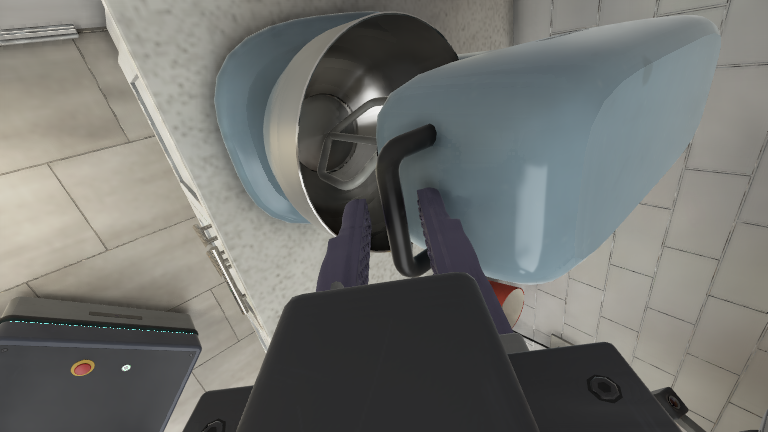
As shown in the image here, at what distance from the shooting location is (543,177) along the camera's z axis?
13.0 centimetres

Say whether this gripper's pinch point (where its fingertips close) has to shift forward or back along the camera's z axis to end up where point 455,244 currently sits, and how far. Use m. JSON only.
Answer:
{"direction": "back", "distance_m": 0.057}

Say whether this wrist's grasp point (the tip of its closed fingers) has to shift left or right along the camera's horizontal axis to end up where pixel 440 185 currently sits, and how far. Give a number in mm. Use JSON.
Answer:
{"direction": "right", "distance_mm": 24}

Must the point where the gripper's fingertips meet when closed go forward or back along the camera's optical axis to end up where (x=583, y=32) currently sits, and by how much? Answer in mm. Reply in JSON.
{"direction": "forward", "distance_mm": 43}

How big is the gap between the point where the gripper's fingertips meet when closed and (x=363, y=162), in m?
0.251

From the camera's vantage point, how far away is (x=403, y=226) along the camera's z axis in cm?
15.3

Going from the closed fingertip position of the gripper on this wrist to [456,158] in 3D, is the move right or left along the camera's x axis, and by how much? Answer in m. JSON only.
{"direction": "right", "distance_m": 0.029}

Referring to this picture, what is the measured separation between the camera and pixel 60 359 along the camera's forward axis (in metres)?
0.832

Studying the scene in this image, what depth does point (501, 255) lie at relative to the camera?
0.154 metres

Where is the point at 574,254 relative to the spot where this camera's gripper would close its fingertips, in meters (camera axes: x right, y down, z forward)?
(0.089, 0.023, -0.013)

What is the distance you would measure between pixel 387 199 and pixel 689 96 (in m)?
0.247

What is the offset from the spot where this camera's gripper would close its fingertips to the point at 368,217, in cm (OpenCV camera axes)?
(-1.3, 0.5, -0.4)

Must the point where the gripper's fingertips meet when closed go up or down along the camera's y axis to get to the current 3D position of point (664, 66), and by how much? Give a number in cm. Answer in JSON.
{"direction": "up", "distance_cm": 7.6}

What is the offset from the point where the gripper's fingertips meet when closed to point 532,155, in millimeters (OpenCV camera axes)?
(55, -20, -42)

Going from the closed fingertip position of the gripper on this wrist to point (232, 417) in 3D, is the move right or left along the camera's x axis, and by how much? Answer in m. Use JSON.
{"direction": "left", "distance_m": 0.033}

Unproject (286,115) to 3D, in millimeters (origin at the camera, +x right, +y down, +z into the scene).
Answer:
(-69, -71, 224)

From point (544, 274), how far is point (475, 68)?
10.9cm

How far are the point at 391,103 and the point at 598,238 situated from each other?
138 mm

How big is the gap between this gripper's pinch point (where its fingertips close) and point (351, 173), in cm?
24.4

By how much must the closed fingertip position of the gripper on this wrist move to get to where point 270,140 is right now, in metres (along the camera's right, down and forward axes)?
(-0.095, -0.056, 0.081)
